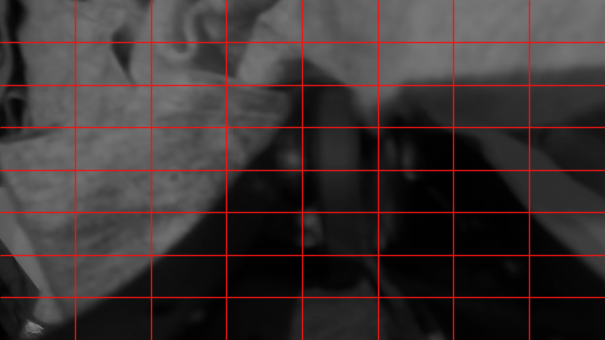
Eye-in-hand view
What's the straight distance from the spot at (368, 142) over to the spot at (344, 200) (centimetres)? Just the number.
1.2
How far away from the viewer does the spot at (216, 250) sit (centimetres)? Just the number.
7.2
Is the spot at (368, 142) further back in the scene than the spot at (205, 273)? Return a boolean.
True
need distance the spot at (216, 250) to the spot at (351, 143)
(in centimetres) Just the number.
3.4
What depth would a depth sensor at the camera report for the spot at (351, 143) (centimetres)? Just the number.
9.2
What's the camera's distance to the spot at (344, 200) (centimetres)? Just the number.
9.3
